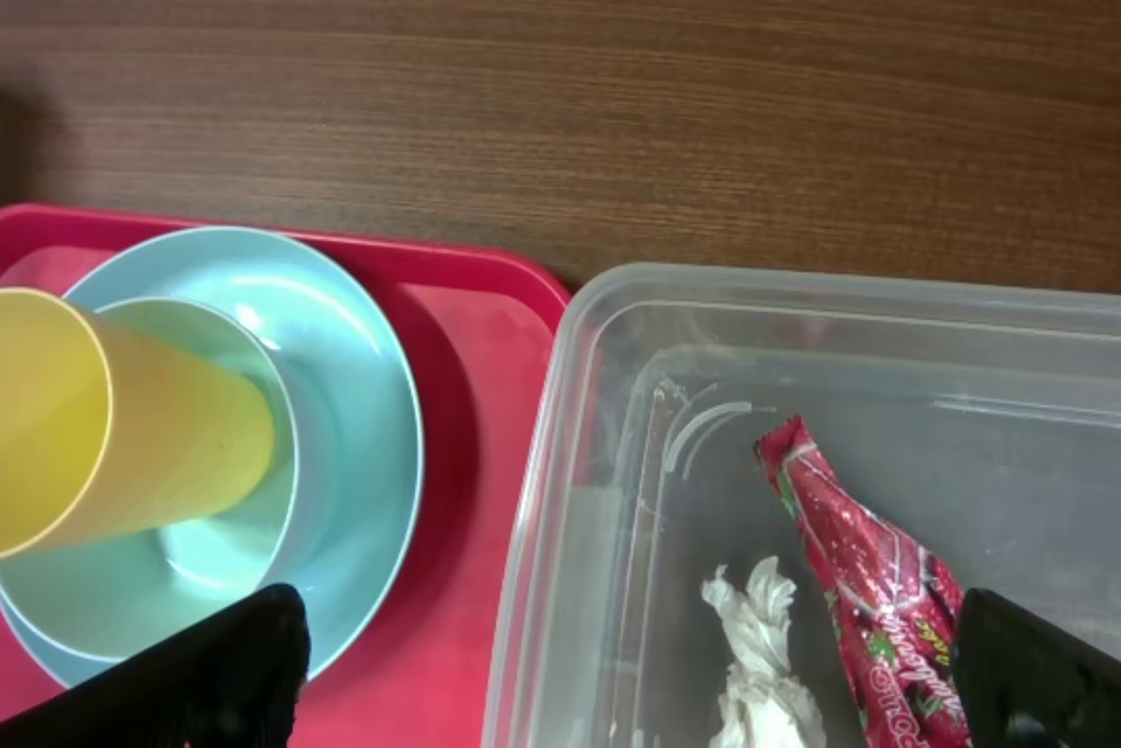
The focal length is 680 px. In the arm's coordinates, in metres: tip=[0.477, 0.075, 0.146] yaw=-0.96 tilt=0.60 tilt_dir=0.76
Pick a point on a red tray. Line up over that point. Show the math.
Red tray: pixel (472, 302)
Going straight down, the gripper lands at: (672, 537)
Error right in the picture: about -0.078 m
Error up in the picture: about 0.089 m
Picture right, in the arm's axes = (cos(yaw), sin(yaw)) = (cos(-0.96), sin(-0.96)) = (0.574, -0.819)
Picture up, in the arm's axes = (-sin(yaw), cos(yaw)) = (0.819, 0.574)
Move = error right * picture right + error up * picture up = -0.078 * (0.574, -0.819) + 0.089 * (0.819, 0.574) = (0.028, 0.115) m
Target = tip + move = (0.477, 0.075) + (0.028, 0.115) = (0.505, 0.190) m
Length of the move = sqrt(0.028^2 + 0.115^2) = 0.118 m
Lined up before moving (within 0.02 m)? 0.118 >= 0.02, so no
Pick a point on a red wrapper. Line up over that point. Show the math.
Red wrapper: pixel (891, 589)
Going straight down, the gripper lands at: (672, 537)
Error right in the picture: about 0.069 m
Error up in the picture: about -0.013 m
Picture right, in the arm's axes = (cos(yaw), sin(yaw)) = (cos(-0.96), sin(-0.96)) = (0.574, -0.819)
Picture up, in the arm's axes = (-sin(yaw), cos(yaw)) = (0.819, 0.574)
Move = error right * picture right + error up * picture up = 0.069 * (0.574, -0.819) + (-0.013) * (0.819, 0.574) = (0.029, -0.064) m
Target = tip + move = (0.477, 0.075) + (0.029, -0.064) = (0.506, 0.011) m
Length of the move = sqrt(0.029^2 + (-0.064)^2) = 0.070 m
Lined up before moving (within 0.02 m)? 0.070 >= 0.02, so no
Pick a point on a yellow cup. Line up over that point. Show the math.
Yellow cup: pixel (121, 429)
Going straight down, the gripper lands at: (672, 537)
Error right in the picture: about -0.144 m
Error up in the picture: about 0.032 m
Picture right, in the arm's axes = (cos(yaw), sin(yaw)) = (cos(-0.96), sin(-0.96)) = (0.574, -0.819)
Picture up, in the arm's axes = (-sin(yaw), cos(yaw)) = (0.819, 0.574)
Move = error right * picture right + error up * picture up = -0.144 * (0.574, -0.819) + 0.032 * (0.819, 0.574) = (-0.056, 0.136) m
Target = tip + move = (0.477, 0.075) + (-0.056, 0.136) = (0.421, 0.211) m
Length of the move = sqrt((-0.056)^2 + 0.136^2) = 0.147 m
Lined up before moving (within 0.02 m)? 0.147 >= 0.02, so no
